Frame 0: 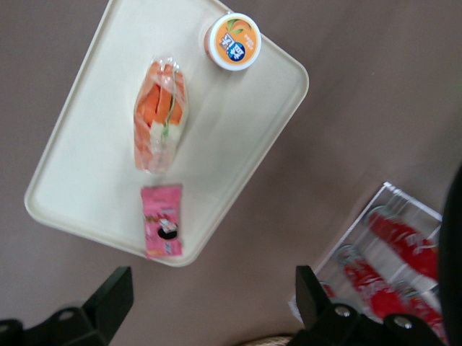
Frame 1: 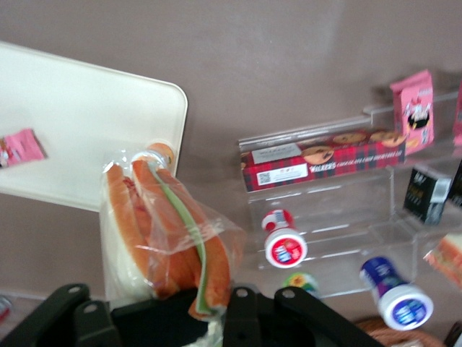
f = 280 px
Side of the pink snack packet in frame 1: right.
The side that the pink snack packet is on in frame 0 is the left.
